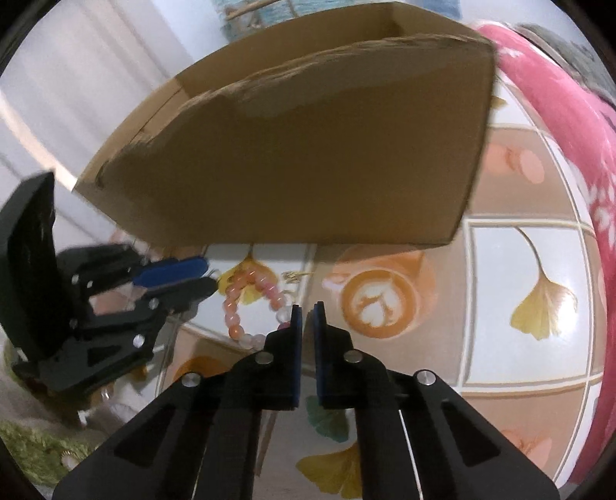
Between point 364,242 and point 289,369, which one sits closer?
point 289,369

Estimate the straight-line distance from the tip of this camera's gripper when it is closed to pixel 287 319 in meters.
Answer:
0.013

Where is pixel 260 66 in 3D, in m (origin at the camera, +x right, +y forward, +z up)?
(-0.054, 0.214, 0.226)

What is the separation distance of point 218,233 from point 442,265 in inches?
5.81

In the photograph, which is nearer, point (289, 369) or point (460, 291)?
point (289, 369)

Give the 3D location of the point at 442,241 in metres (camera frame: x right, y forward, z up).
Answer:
(0.079, 0.121, 0.008)

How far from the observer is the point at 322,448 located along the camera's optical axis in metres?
0.093

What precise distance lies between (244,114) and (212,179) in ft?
0.146

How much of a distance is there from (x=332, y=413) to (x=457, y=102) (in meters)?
0.141

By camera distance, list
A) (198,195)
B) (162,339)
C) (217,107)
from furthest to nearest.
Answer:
(162,339), (198,195), (217,107)

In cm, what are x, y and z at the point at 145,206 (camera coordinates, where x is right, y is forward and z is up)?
(-11.4, 13.8, 3.4)

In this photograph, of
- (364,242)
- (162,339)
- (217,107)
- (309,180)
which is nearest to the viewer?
(217,107)

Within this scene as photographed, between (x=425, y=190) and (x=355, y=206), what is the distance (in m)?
0.034

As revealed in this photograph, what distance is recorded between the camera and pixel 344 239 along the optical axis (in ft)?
0.460

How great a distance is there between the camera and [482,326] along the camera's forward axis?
0.308 ft

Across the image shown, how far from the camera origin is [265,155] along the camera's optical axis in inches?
3.39

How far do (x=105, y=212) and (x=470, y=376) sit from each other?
0.296 meters

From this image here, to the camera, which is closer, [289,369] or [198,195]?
[289,369]

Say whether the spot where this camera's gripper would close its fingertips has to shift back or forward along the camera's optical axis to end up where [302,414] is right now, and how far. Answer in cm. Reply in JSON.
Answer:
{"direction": "back", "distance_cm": 2.3}

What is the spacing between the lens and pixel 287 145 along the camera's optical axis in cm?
8.0

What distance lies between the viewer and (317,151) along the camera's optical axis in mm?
81

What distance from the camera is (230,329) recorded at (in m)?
0.145

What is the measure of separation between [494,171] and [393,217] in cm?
10.1

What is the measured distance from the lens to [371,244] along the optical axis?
13.9 cm

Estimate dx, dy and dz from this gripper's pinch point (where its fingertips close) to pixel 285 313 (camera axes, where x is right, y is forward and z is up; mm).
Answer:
(-13, 8, 2)

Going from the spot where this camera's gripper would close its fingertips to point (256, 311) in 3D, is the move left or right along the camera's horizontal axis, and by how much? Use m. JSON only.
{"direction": "left", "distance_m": 0.032}

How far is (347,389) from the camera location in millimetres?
68
